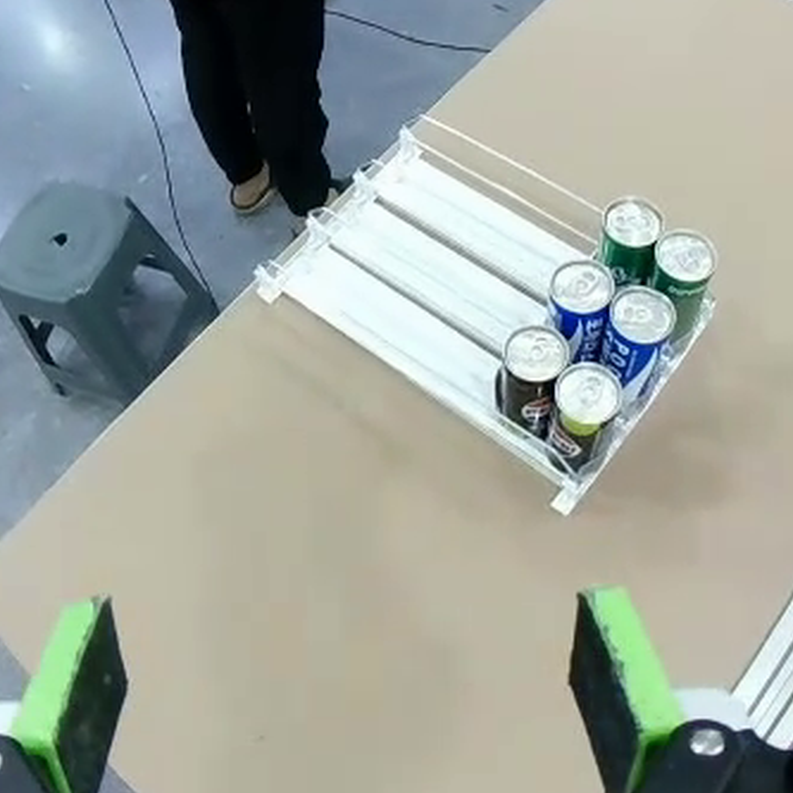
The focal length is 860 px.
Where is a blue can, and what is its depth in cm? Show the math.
Pixel: (579, 294)
Edge pixels: (548, 310), (608, 310)
Size in pixels = 608 − 548 = 60 px
Actual size ≈ 4.7 cm
Distance = focal length × actual size / size in pixels = 860 × 4.7 / 60 = 67.4 cm
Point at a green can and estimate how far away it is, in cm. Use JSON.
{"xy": [687, 253], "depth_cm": 65.8}
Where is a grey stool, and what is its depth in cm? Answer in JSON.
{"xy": [63, 265], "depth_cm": 153.3}
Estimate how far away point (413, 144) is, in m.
0.93
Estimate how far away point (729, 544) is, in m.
0.68
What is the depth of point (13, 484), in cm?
179.1
